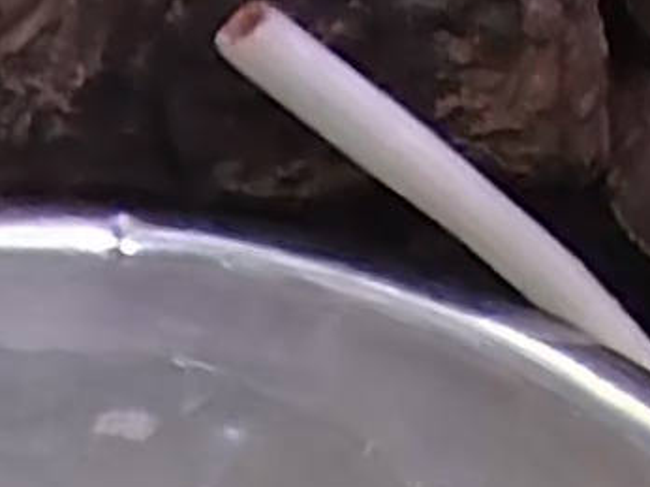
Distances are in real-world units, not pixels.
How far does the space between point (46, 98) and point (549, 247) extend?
0.711 ft

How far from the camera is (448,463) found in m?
0.54

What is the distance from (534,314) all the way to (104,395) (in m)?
0.19

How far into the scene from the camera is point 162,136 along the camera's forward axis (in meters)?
0.52

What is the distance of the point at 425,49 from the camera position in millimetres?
483

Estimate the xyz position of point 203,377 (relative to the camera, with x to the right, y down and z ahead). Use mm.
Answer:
(-54, 59, 555)

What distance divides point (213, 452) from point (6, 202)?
144 mm

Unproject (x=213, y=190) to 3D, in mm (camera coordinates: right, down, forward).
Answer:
(-49, -23, 545)

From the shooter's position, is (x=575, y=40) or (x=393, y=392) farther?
(x=393, y=392)

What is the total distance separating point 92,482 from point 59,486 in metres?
0.01

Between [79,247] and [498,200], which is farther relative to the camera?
[79,247]

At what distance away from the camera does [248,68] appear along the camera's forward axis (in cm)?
46.3

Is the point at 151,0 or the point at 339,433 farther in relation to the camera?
the point at 339,433

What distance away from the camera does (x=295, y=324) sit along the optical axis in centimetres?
55.8

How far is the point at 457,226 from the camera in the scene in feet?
1.66

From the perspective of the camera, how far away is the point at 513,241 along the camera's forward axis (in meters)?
0.51

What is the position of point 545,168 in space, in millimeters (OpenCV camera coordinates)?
(91, -31, 515)

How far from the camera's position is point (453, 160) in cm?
49.6

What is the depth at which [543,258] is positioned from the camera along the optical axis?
0.51 metres

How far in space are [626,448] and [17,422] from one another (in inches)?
10.02

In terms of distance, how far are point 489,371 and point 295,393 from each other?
8.9 centimetres
